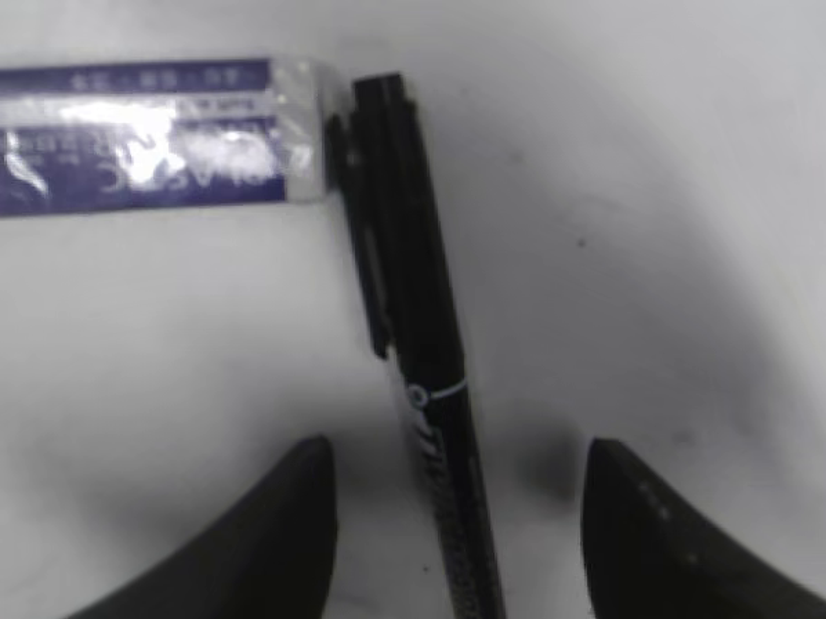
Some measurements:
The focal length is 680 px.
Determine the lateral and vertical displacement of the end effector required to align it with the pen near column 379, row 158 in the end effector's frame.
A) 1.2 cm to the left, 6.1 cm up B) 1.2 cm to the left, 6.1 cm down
A
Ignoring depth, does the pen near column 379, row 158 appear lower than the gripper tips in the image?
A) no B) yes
A
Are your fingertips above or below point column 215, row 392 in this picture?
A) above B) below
B
